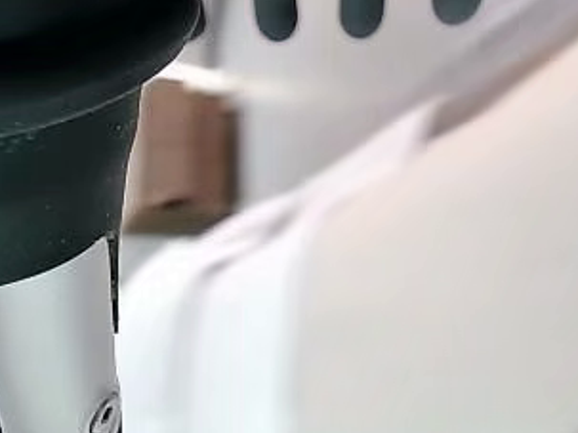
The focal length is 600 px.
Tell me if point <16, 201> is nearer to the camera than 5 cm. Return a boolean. false
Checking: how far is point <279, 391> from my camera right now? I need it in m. 0.631 m
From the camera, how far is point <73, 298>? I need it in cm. 8.2 cm
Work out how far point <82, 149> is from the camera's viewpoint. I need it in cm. 7.0 cm
